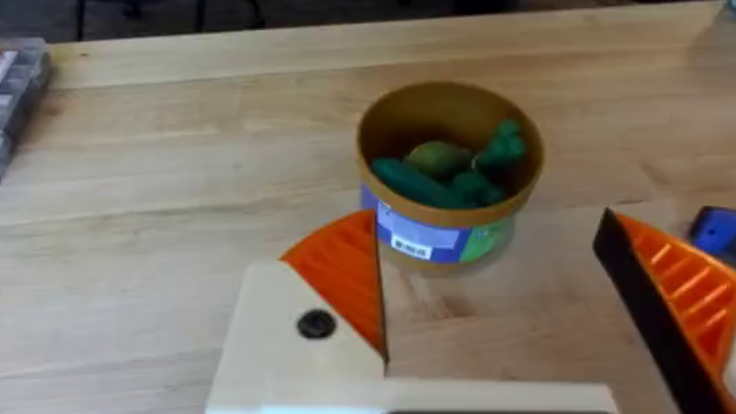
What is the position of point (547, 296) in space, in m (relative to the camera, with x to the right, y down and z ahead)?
(0.165, 0.083, 0.461)

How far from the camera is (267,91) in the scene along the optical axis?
0.44 metres

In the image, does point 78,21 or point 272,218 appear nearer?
point 272,218

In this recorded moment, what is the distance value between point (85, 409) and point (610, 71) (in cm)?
55.4

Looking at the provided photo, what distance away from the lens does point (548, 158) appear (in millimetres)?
461

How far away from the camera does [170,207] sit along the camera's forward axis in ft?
1.41

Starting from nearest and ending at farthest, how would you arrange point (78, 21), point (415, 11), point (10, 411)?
point (10, 411) → point (78, 21) → point (415, 11)

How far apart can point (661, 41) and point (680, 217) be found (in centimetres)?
16.7

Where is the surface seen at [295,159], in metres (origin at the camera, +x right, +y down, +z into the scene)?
(-0.063, -0.042, 0.440)

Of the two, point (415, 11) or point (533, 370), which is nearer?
point (533, 370)

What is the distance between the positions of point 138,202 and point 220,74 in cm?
13.0

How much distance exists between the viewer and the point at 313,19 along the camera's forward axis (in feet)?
6.93

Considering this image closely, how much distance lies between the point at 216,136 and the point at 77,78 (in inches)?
4.92

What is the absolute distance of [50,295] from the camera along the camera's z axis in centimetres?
42.3

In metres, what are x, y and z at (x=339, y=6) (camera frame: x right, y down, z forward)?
(-0.120, -0.860, 2.138)

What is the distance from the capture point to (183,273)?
1.419 ft

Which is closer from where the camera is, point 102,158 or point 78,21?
point 102,158

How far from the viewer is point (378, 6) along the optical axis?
2.15 meters

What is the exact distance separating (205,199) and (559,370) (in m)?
0.35

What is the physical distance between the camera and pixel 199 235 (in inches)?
17.06

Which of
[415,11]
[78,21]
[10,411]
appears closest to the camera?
[10,411]

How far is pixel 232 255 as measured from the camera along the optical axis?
0.44 metres

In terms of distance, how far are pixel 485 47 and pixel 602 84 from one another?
116mm
